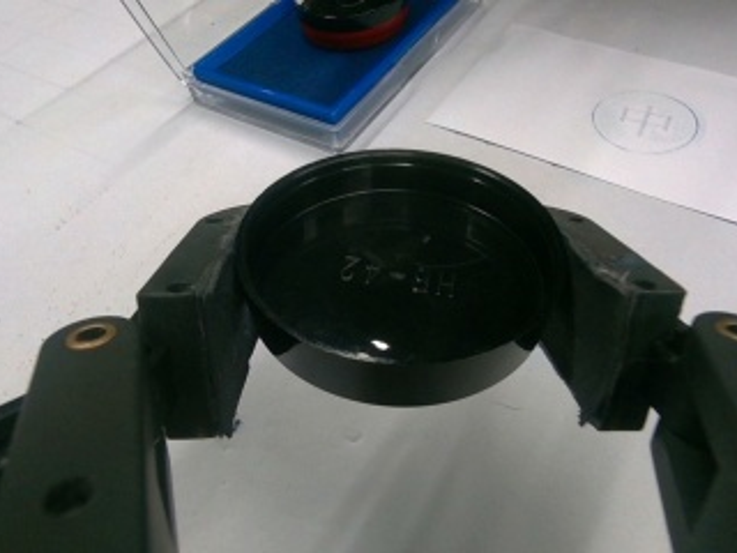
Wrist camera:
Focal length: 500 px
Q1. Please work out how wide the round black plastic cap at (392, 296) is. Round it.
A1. 6 cm

